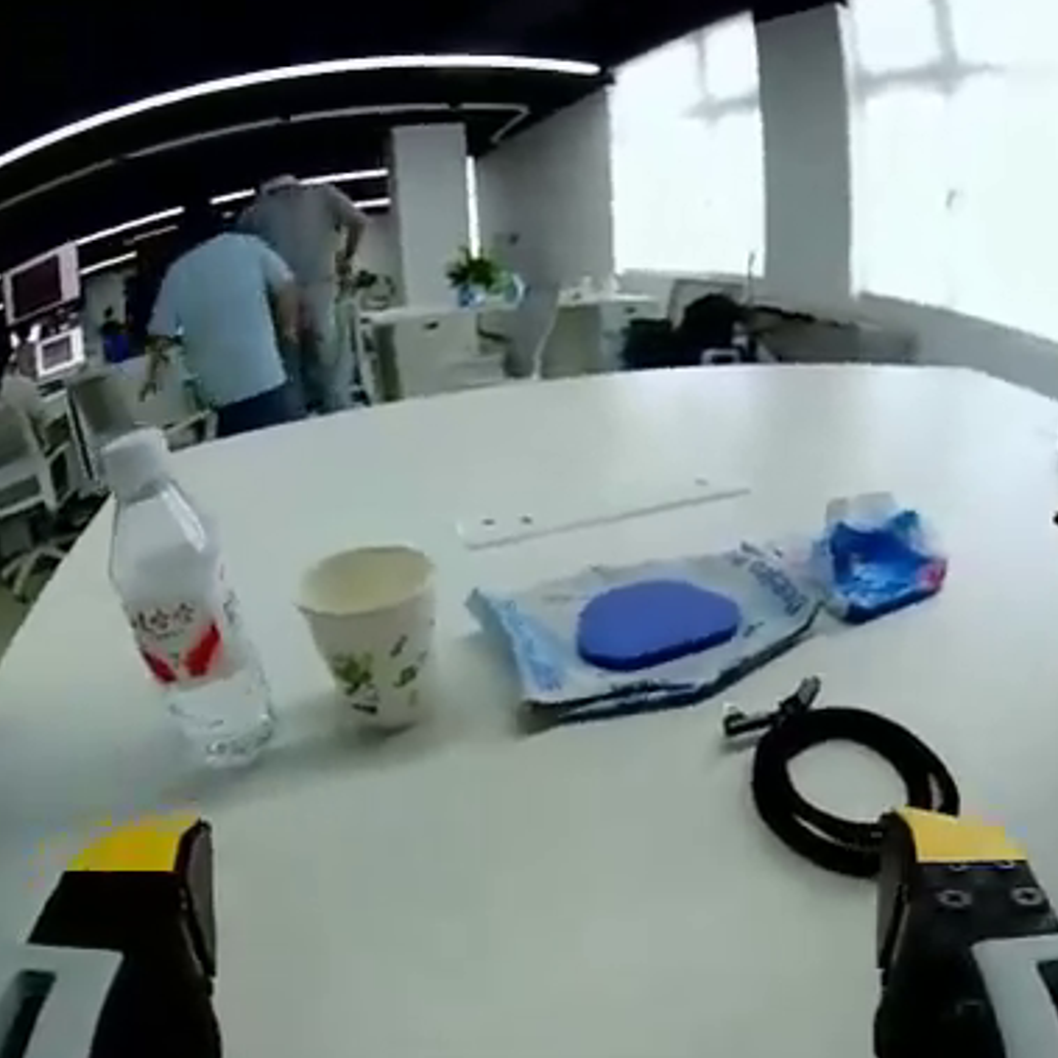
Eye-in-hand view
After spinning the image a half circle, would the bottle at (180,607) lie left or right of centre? Right
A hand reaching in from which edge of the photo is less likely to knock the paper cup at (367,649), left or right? Right
